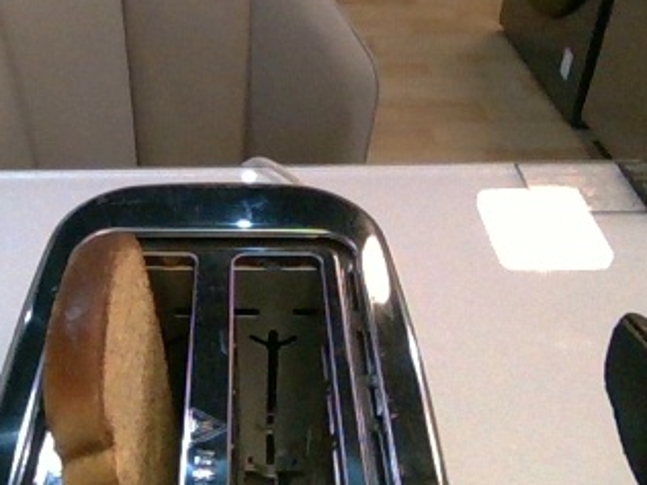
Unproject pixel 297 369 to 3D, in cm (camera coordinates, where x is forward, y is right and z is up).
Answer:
(38.9, -1.3, -5.8)

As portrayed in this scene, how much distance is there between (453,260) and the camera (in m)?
0.658

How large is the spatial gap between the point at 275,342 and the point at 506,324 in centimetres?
27.6

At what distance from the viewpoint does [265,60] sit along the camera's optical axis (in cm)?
88.3

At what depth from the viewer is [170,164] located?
923mm

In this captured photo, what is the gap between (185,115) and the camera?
0.902m

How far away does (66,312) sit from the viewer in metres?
0.247

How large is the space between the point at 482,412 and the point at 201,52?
0.514 m

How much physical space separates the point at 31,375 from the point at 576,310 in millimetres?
443

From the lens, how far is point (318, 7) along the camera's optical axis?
85.8cm

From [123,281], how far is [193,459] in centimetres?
6.2

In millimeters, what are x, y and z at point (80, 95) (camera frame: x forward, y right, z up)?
(854, -264, 160)

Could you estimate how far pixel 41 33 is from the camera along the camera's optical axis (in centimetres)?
81.0

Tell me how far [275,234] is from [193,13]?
22.62 inches

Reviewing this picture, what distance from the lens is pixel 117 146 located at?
89.7cm

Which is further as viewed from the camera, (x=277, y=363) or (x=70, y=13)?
(x=70, y=13)

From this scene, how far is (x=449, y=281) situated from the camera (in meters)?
0.641

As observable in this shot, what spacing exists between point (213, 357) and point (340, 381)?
0.047m

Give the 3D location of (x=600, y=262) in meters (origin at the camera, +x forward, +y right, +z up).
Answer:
(0.671, 0.211, -0.014)
